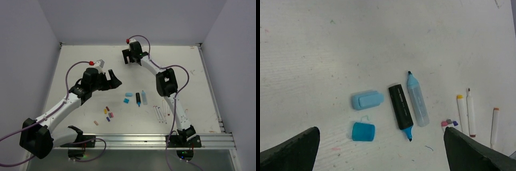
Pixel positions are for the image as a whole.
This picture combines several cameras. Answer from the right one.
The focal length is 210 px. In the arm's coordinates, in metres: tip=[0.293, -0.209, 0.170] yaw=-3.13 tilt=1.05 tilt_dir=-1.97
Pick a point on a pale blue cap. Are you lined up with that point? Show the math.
Pale blue cap: pixel (367, 99)
Spot straight below the gripper: (319, 122)
Error right in the image ≈ 0.063 m
Error up in the image ≈ 0.031 m
Image right, in the arm's axes = (cos(yaw), sin(yaw)) = (cos(-3.13), sin(-3.13)) = (-1.000, -0.012)
Image up, in the arm's axes = (-sin(yaw), cos(yaw)) = (0.012, -1.000)
Move = error right · image right + error up · image up = 0.063 · (-1.000, -0.012) + 0.031 · (0.012, -1.000) = (-0.063, -0.032) m
New position = tip + move = (0.293, -0.209) + (-0.063, -0.032) = (0.230, -0.241) m
Distance to move = √((-0.063)² + (-0.032)²) = 0.071 m
Lined up (within 0.02 m)? 0.071 ≥ 0.02, so no
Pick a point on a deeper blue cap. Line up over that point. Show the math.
Deeper blue cap: pixel (363, 131)
Spot straight below the gripper: (319, 122)
Error right in the image ≈ 0.061 m
Error up in the image ≈ -0.016 m
Image right, in the arm's axes = (cos(yaw), sin(yaw)) = (cos(-3.13), sin(-3.13)) = (-1.000, -0.012)
Image up, in the arm's axes = (-sin(yaw), cos(yaw)) = (0.012, -1.000)
Move = error right · image right + error up · image up = 0.061 · (-1.000, -0.012) + (-0.016) · (0.012, -1.000) = (-0.061, 0.015) m
New position = tip + move = (0.293, -0.209) + (-0.061, 0.015) = (0.232, -0.194) m
Distance to move = √((-0.061)² + 0.015²) = 0.063 m
Lined up before the move (within 0.02 m)? 0.063 ≥ 0.02, so no
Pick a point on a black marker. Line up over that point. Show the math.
Black marker: pixel (400, 107)
Spot straight below the gripper: (319, 122)
Error right in the image ≈ 0.127 m
Error up in the image ≈ 0.022 m
Image right, in the arm's axes = (cos(yaw), sin(yaw)) = (cos(-3.13), sin(-3.13)) = (-1.000, -0.012)
Image up, in the arm's axes = (-sin(yaw), cos(yaw)) = (0.012, -1.000)
Move = error right · image right + error up · image up = 0.127 · (-1.000, -0.012) + 0.022 · (0.012, -1.000) = (-0.127, -0.024) m
New position = tip + move = (0.293, -0.209) + (-0.127, -0.024) = (0.166, -0.233) m
Distance to move = √((-0.127)² + (-0.024)²) = 0.129 m
Lined up before the move (within 0.02 m)? 0.129 ≥ 0.02, so no
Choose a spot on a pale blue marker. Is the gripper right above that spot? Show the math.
Pale blue marker: pixel (418, 103)
Spot straight below the gripper: (319, 122)
Error right in the image ≈ 0.165 m
Error up in the image ≈ 0.028 m
Image right, in the arm's axes = (cos(yaw), sin(yaw)) = (cos(-3.13), sin(-3.13)) = (-1.000, -0.012)
Image up, in the arm's axes = (-sin(yaw), cos(yaw)) = (0.012, -1.000)
Move = error right · image right + error up · image up = 0.165 · (-1.000, -0.012) + 0.028 · (0.012, -1.000) = (-0.165, -0.030) m
New position = tip + move = (0.293, -0.209) + (-0.165, -0.030) = (0.128, -0.239) m
Distance to move = √((-0.165)² + (-0.030)²) = 0.168 m
Lined up (within 0.02 m)? 0.168 ≥ 0.02, so no
